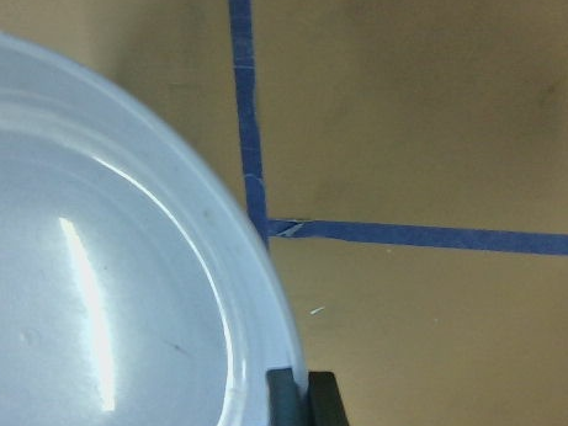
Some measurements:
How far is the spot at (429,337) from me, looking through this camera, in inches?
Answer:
about 10.9 inches
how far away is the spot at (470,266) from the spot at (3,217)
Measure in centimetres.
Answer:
about 19.1 centimetres
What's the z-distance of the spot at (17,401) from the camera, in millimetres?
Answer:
about 192 millimetres
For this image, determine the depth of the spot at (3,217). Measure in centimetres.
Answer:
about 17.8 centimetres
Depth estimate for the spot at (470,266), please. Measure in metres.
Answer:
about 0.259 metres
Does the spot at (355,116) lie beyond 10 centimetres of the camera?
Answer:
yes
